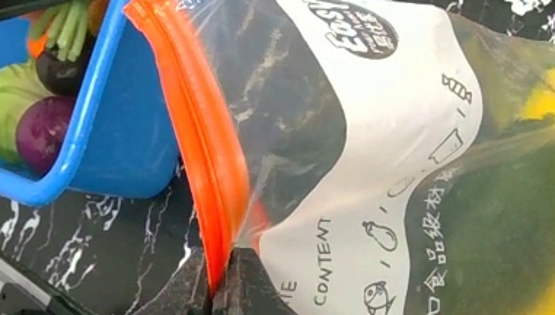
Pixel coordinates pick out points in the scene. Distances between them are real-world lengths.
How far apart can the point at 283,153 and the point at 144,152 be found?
367mm

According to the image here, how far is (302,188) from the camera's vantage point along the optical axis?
142mm

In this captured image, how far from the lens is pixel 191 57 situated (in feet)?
0.465

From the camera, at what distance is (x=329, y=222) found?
14.8 centimetres

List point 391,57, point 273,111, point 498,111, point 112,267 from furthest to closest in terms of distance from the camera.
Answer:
point 112,267 → point 498,111 → point 391,57 → point 273,111

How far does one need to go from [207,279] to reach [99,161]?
13.59 inches

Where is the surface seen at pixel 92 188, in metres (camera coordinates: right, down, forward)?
(-0.140, 0.024, 0.471)

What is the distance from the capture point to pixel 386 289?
0.160 meters

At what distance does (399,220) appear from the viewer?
16.3 centimetres

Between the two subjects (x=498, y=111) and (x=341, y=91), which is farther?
(x=498, y=111)

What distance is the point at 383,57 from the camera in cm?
16.6

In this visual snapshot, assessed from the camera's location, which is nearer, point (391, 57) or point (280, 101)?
point (280, 101)

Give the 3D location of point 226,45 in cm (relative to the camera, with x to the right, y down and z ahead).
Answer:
(-1.2, -2.5, 14.6)

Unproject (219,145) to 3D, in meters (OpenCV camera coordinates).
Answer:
(-0.012, -0.002, 0.130)

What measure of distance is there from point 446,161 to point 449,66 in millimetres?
27

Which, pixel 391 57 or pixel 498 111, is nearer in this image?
pixel 391 57

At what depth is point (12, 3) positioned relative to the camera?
0.414 m

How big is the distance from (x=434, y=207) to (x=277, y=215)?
5.6cm

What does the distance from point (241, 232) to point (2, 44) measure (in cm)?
59.5

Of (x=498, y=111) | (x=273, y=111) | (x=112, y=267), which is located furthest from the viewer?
(x=112, y=267)

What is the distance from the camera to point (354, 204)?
15.3cm

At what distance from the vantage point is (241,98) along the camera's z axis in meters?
0.139
